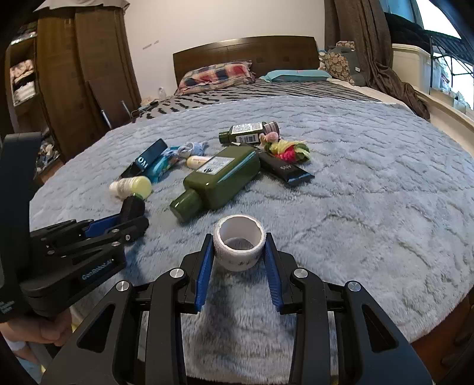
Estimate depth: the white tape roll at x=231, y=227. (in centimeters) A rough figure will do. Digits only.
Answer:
13
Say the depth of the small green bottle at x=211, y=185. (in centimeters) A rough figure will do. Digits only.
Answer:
16
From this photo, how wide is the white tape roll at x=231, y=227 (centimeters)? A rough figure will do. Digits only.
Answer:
3
